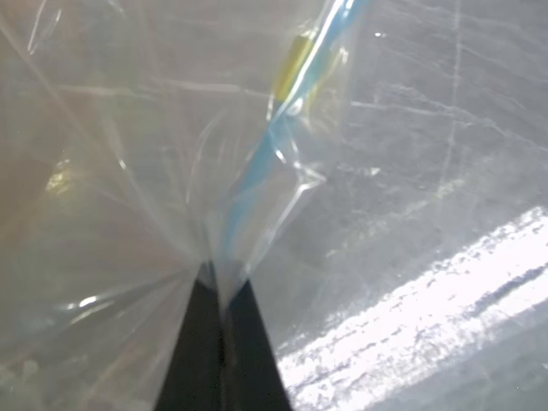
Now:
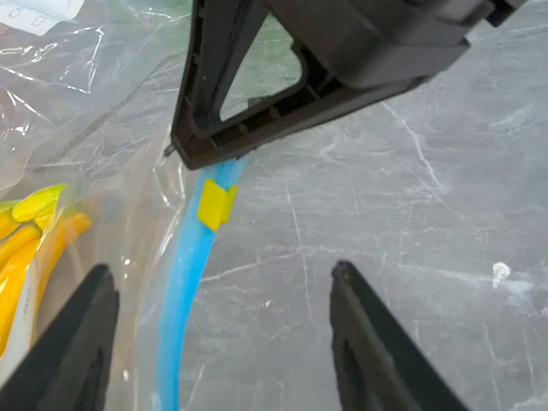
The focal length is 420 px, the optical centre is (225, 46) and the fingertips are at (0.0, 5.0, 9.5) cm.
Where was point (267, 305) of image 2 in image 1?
[373, 173]
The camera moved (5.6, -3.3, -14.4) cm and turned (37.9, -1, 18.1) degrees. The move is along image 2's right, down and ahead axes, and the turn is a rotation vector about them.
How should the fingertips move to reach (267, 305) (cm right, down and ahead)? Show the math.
Same point in image 1: (373, 173)
Lens distortion: small
Without the rotation = (373, 173) rotated by (-37.9, 1, -18.1) degrees = (579, 522)
Shift in x = 579 - 267 = 312 px
Pixels from centre = 579 - 225 = 354 px
Depth = (focal length × move right - pixels from centre × move ahead) / shift = (420 × 5.6 - 354 × (-14.4)) / 312 = (2352 - (-5097.6)) / 312 = 7449.6 / 312 = 23.9 cm
Right of the camera ≈ 2.4 cm
Down from the camera ≈ 13.8 cm
Offset = (right, down, depth) - fingertips = (2.4, 13.8, 23.9) - (0.0, 5.0, 9.5) = (2.4, 8.8, 14.4) cm
If I closed now, would that point be between the fingertips? no
